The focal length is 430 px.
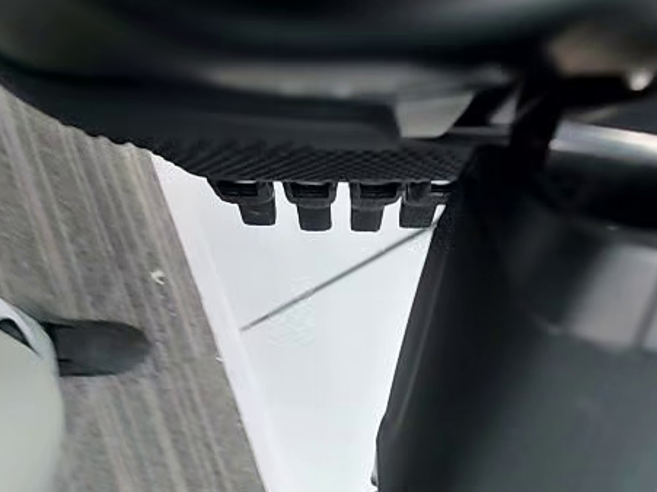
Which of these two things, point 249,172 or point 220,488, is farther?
point 220,488

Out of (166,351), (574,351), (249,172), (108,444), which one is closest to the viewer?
(574,351)

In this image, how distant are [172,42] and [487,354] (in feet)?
0.157

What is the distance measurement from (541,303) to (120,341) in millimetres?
616

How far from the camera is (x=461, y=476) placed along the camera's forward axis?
0.051m

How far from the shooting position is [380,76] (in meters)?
0.051

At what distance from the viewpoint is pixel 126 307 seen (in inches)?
23.25

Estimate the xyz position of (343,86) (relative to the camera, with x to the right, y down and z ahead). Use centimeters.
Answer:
(0.2, -1.8, 5.2)

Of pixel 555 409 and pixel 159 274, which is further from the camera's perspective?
pixel 159 274

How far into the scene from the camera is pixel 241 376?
57.4cm

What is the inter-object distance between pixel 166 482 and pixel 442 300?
0.617 m

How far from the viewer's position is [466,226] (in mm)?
54

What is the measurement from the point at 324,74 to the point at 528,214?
1.06 inches

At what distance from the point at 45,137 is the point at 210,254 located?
28.5 cm

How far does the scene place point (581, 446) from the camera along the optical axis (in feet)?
0.147

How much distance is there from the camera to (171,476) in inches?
21.53

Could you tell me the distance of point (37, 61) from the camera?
53 mm

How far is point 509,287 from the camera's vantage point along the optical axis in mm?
47

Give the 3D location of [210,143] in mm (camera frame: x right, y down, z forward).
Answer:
(-17, -14, 64)

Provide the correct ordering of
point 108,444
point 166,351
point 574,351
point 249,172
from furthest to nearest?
point 166,351, point 108,444, point 249,172, point 574,351

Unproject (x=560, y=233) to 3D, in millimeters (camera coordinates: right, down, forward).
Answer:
(23, -1, 43)

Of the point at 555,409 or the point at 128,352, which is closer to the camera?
the point at 555,409

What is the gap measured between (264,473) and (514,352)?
63.1cm
